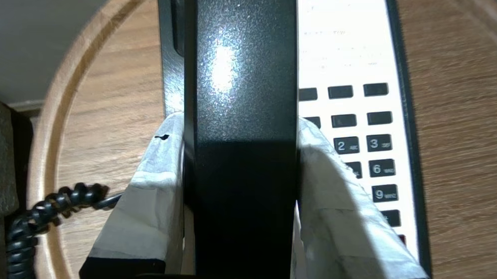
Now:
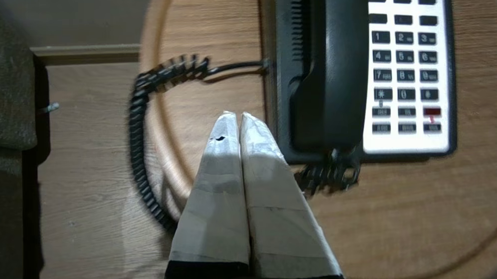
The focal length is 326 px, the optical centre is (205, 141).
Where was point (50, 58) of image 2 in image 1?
[32, 111]
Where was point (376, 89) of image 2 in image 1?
hidden
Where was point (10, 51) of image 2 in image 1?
out of view
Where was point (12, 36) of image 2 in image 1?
out of view
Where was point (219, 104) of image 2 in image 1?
hidden
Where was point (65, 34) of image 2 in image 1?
[40, 90]
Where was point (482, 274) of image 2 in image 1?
out of view
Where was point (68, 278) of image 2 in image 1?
out of view
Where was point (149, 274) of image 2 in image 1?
out of view
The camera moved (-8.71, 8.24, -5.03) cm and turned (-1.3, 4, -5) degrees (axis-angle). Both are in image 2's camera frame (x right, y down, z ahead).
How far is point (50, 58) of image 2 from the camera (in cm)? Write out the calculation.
Match in image 1: (32, 111)
Lens distortion: small
Without the rotation = (32, 111) rotated by (1.3, -4, 5) degrees = (5, 85)
Shift in x = 5 - 50 = -45 px
Pixels from centre = 5 - 205 = -200 px
Depth = (focal length * move right - pixels from centre * move ahead) / shift = (326 * (-8.71) - (-200) * (-5.03)) / (-45) = (-2839.46 - 1006) / (-45) = -3845.46 / (-45) = 85.5 cm
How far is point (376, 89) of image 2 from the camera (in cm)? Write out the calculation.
Match in image 1: hidden, so can't triangulate
Depth by eye ≈ 26.8 cm
